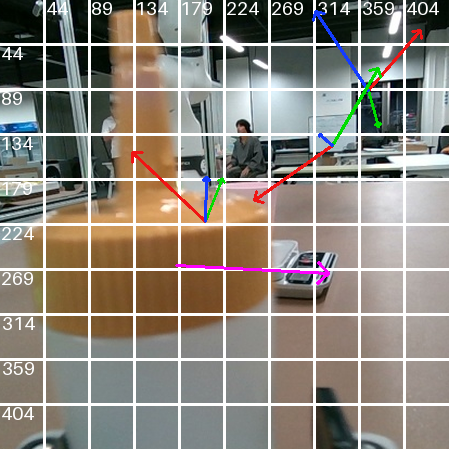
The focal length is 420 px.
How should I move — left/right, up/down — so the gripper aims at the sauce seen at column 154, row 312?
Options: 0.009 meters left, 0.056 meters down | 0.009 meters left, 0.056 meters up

0.009 meters left, 0.056 meters up

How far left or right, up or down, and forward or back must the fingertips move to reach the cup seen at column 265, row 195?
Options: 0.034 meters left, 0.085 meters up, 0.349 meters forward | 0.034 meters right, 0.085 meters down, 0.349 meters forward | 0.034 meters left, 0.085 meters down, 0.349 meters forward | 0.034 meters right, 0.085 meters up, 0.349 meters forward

0.034 meters right, 0.085 meters up, 0.349 meters forward

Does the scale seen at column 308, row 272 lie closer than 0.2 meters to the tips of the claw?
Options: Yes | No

No

